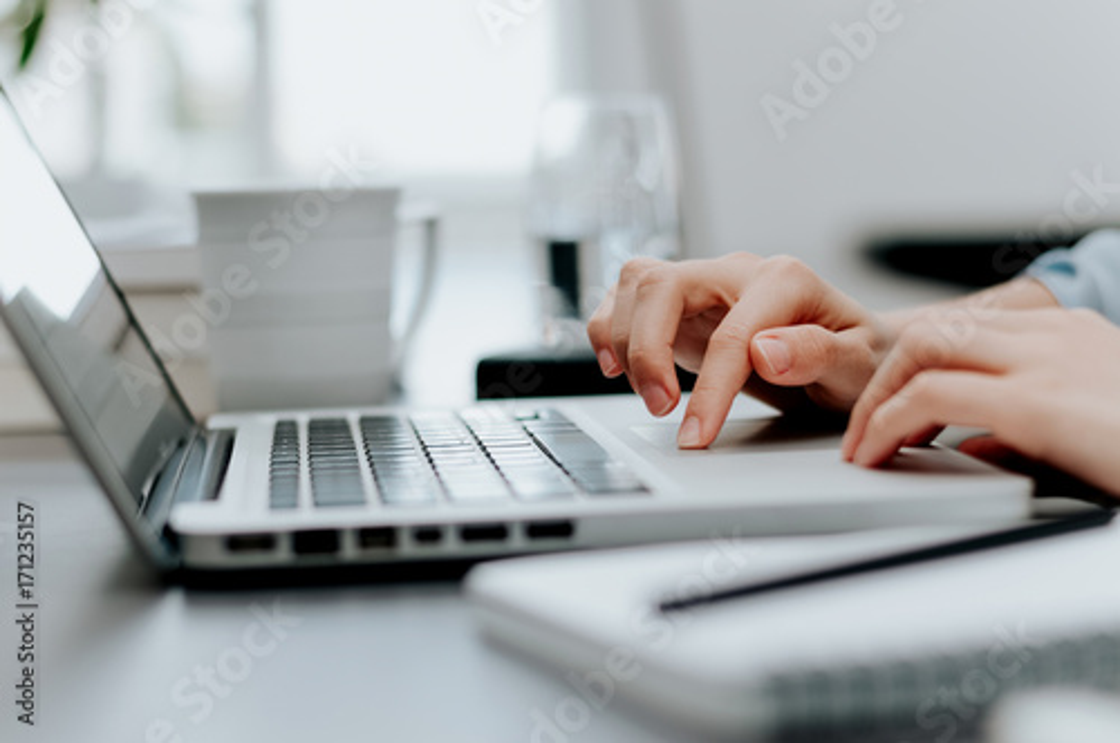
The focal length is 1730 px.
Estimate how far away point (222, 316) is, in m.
0.733
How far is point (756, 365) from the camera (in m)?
0.598
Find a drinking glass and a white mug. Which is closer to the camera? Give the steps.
Drinking glass: at (599, 200), depth ~ 83.5 cm
White mug: at (305, 294), depth ~ 74.0 cm
Compare the depths: 74.0 < 83.5
Closer to the camera: white mug
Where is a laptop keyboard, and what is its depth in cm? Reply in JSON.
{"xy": [444, 459], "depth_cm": 57.0}
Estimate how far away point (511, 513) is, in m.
0.503
